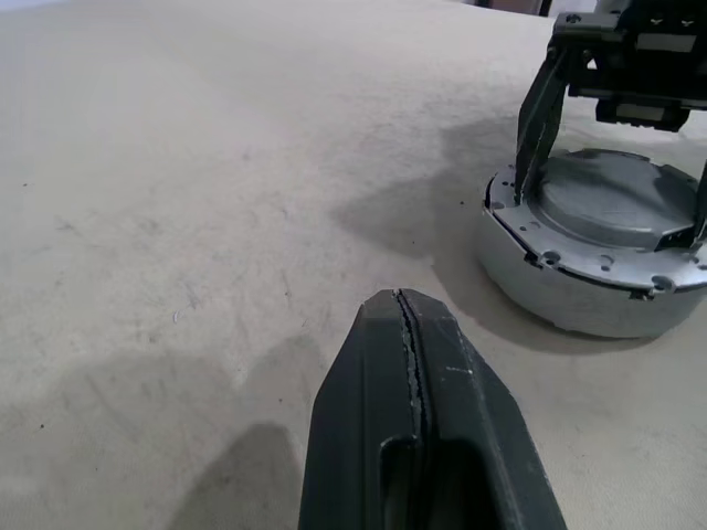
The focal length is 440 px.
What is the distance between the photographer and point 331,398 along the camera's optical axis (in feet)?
0.220

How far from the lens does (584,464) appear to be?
12.4cm

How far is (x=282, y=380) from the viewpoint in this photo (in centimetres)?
14.2

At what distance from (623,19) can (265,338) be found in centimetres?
18.3

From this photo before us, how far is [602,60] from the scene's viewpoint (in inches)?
7.16

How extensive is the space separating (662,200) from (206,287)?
180mm

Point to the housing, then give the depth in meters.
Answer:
[576, 298], 0.151 meters

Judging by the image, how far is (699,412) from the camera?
0.453 ft

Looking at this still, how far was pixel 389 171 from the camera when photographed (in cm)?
24.9

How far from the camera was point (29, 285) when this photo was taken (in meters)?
0.169

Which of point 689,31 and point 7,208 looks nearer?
point 689,31

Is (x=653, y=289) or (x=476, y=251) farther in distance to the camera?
(x=476, y=251)

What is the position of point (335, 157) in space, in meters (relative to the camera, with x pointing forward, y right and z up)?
(0.259, -0.011, 0.067)

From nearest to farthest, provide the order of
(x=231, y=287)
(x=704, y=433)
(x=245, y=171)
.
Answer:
1. (x=704, y=433)
2. (x=231, y=287)
3. (x=245, y=171)

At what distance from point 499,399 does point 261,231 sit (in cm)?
15.6

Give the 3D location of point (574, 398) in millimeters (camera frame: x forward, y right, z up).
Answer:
(140, 72, -42)

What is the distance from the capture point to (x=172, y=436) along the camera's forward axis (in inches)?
4.96

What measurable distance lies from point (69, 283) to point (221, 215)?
0.070 m
